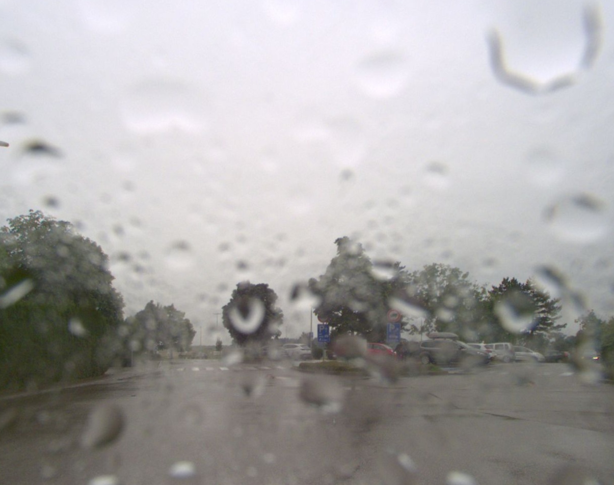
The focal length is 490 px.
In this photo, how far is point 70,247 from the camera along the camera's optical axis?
84.2ft

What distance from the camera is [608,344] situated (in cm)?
1958

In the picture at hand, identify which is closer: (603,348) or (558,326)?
(603,348)

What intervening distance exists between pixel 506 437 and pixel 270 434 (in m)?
3.52

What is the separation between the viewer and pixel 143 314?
56058 millimetres

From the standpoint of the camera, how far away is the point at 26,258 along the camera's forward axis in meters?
25.4

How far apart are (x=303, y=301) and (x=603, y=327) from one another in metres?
12.7

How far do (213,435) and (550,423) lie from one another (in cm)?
581

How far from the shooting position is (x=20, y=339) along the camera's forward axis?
49.9 ft

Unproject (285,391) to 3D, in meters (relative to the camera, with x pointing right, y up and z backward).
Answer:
(-0.69, -4.40, -14.31)

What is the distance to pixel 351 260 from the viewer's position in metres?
24.4

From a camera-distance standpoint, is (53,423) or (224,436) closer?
(224,436)

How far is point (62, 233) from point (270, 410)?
20626mm

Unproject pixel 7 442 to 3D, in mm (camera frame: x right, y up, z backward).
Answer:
(-9423, -6116, -13923)

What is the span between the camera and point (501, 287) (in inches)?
2947

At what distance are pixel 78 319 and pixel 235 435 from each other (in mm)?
14608

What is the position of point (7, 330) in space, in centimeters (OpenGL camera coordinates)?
(-961, -272, -1479)

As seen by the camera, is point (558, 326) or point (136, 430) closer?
point (136, 430)

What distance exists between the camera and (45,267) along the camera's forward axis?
25191mm

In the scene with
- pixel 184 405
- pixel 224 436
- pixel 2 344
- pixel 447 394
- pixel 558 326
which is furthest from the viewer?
pixel 558 326

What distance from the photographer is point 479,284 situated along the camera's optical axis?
6626 cm

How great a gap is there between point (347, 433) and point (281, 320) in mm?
37183

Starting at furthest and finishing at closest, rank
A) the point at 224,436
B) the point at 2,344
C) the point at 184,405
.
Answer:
the point at 2,344 > the point at 184,405 > the point at 224,436
